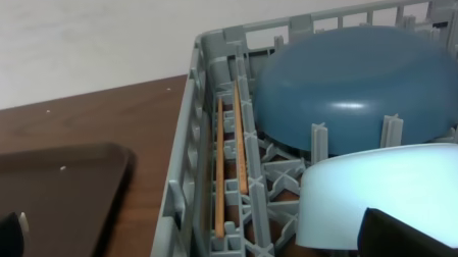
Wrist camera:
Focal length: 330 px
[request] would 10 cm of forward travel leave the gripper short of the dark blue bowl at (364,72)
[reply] Yep
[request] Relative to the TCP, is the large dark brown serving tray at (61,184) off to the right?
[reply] Nope
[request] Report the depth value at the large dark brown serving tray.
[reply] 40.5 cm
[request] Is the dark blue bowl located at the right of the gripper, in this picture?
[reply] Yep
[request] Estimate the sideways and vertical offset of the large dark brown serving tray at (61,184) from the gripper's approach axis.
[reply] 16.0 cm to the left / 17.1 cm down
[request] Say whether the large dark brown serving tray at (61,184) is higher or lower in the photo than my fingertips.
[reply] Higher
